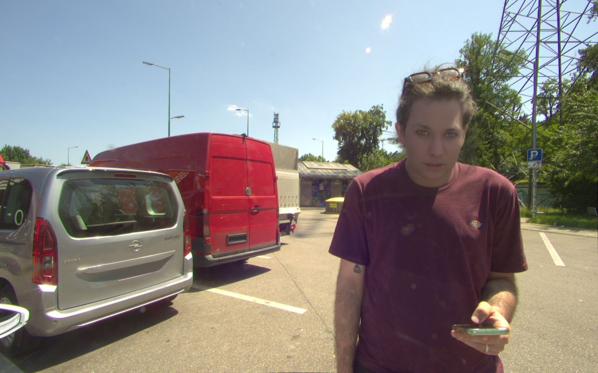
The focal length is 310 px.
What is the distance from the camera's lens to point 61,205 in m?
2.80

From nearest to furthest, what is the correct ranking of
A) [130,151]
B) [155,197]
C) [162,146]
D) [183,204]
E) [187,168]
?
[155,197], [183,204], [187,168], [162,146], [130,151]

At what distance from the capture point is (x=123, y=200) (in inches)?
131

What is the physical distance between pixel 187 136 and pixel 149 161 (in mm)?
1212

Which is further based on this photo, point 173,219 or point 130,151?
point 130,151

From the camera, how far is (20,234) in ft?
9.03

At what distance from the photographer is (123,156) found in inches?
260

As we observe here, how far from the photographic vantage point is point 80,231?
9.42ft

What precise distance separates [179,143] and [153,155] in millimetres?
859

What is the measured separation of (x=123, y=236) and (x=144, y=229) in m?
0.22

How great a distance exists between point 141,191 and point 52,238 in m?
1.42

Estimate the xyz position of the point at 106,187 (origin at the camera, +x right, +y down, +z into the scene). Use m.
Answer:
(-2.01, -0.05, 3.18)

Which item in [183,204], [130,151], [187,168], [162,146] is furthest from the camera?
[130,151]

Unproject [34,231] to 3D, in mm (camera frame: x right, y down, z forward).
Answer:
(-2314, 327, 2675)

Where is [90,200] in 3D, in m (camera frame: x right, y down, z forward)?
(-2.24, 0.09, 3.27)

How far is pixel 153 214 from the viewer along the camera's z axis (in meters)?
4.29

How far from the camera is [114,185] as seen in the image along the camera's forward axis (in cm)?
326

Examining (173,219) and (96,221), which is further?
(173,219)

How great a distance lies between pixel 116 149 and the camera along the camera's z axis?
6.88 meters

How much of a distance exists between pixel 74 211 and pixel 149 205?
4.31 ft

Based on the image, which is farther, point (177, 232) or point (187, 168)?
point (187, 168)

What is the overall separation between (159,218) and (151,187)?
37 centimetres

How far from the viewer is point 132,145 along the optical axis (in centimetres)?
640
